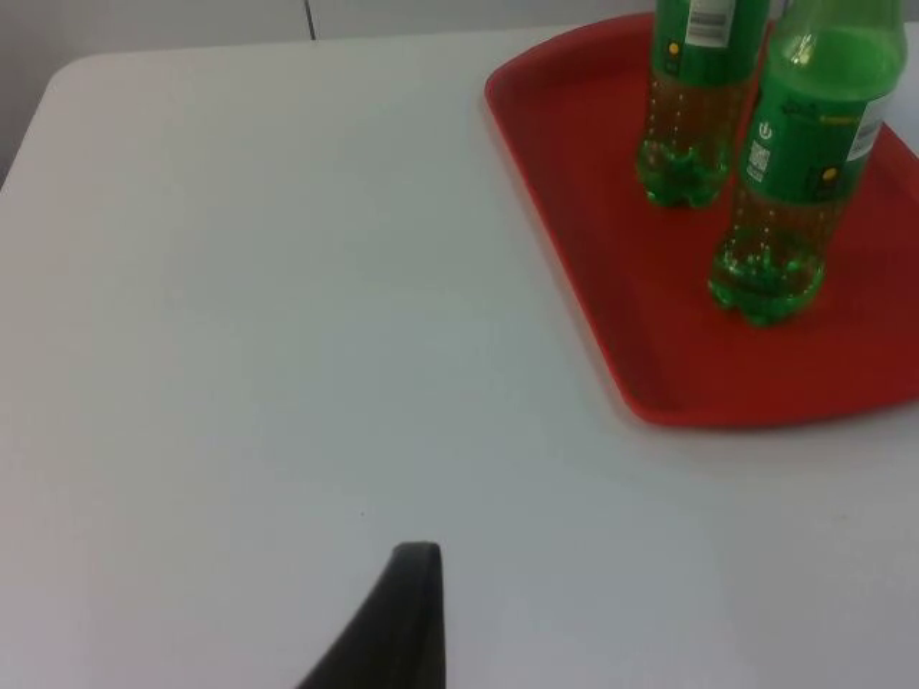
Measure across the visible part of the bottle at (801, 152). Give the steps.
Physical size ≈ 5.8 cm
Edge pixels: (748, 132), (860, 175)
Size in the image = √((860 − 748)² + (175 − 132)²) = 120 px
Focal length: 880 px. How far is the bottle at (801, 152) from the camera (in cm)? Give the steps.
Distance = focal length × physical size ÷ size in the image = 880 × 5.8 ÷ 120 = 42.5 cm
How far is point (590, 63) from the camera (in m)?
0.680
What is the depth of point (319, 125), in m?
0.663
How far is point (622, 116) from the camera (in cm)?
65.6
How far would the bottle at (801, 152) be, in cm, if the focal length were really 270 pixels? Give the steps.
Distance = focal length × physical size ÷ size in the image = 270 × 5.8 ÷ 120 = 13.1 cm
